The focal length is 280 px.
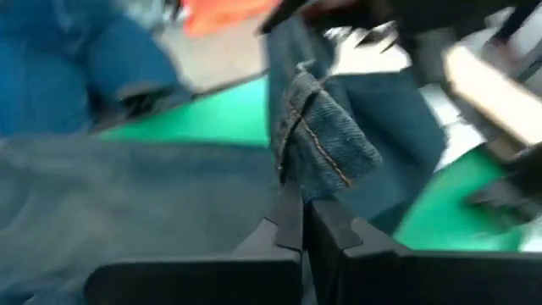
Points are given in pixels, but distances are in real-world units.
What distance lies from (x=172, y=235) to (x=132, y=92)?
0.224 m

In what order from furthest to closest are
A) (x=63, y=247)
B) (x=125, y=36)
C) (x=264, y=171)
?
1. (x=125, y=36)
2. (x=264, y=171)
3. (x=63, y=247)

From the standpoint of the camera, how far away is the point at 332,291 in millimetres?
66

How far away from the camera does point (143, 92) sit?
42.1cm

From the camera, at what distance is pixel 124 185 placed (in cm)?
34.8

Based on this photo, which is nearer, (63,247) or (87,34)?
(63,247)

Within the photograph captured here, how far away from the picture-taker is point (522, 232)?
0.361 metres

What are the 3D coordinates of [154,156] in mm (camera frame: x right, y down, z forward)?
(-162, 4, 386)

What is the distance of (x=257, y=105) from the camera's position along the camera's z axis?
48.6 centimetres

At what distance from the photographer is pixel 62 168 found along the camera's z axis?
1.180 ft

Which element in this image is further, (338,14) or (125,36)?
(125,36)

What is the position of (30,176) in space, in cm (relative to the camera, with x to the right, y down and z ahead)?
(-30.6, 3.0, 34.8)

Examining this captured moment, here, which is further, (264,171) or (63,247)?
(264,171)

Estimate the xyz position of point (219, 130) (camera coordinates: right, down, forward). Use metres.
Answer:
(-0.080, -0.037, 0.446)

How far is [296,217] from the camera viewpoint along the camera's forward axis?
0.242 feet

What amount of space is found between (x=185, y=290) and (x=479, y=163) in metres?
0.531

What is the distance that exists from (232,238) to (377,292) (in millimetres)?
309

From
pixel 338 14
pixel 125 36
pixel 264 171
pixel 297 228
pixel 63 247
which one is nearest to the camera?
pixel 297 228

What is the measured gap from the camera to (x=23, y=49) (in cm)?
61.6

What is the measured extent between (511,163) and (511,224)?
0.088m

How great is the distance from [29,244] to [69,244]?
4.2 centimetres

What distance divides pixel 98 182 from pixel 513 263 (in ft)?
1.308

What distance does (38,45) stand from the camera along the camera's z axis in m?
0.620
